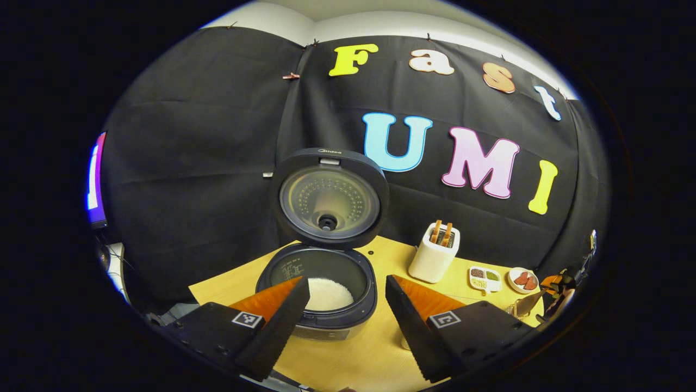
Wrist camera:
**Question:** In the actual world, the cooker located at x=317, y=288 is how far from the divided tray located at x=485, y=279?
a: 123.0 cm b: 15.2 cm c: 30.6 cm d: 61.3 cm
**Answer:** d: 61.3 cm

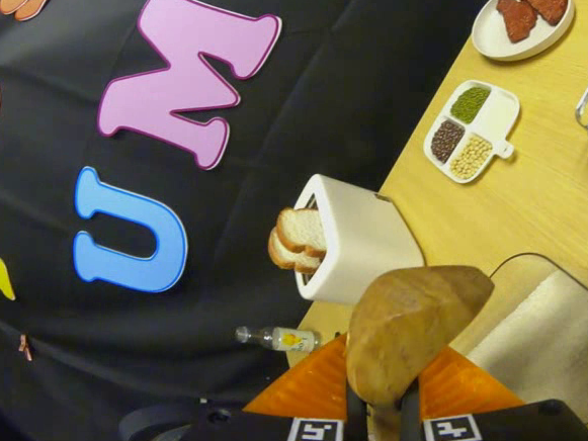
**Question:** In the actual world, the surface at x=442, y=430 is how far from the wooden spoon located at x=408, y=324?
a: 3.7 cm b: 16.9 cm c: 8.0 cm
**Answer:** a: 3.7 cm

